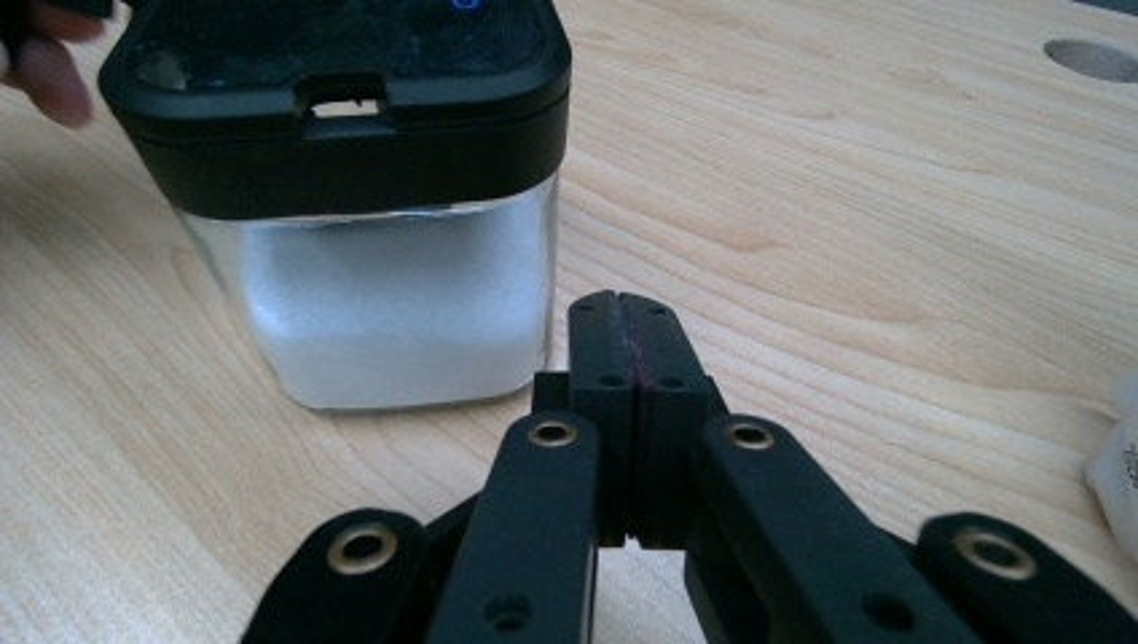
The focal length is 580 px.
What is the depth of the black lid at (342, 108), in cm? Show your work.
Actual span ≈ 6.6 cm
Edges: (114, 108), (564, 108)
Apparent span = 564 - 114 = 450 px
Depth = focal length × actual span / apparent span = 580 × 6.6 / 450 = 8.5 cm
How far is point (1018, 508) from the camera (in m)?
0.139
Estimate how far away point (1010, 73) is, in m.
0.288
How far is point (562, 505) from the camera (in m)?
0.062
